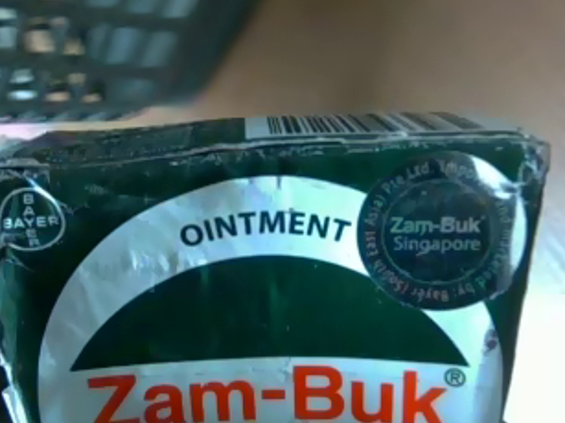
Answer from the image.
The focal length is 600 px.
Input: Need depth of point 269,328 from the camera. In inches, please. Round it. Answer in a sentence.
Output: The camera is separated from point 269,328 by 3 inches.
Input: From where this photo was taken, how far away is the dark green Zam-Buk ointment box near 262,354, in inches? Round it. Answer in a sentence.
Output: The depth of the dark green Zam-Buk ointment box near 262,354 is 3 inches.
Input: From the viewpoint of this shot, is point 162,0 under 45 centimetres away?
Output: Yes
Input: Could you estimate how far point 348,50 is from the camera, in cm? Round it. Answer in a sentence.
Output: The camera is separated from point 348,50 by 31 centimetres.
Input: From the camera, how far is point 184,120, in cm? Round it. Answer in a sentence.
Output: Point 184,120 has a depth from the camera of 43 centimetres.
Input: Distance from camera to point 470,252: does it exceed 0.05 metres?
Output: Yes
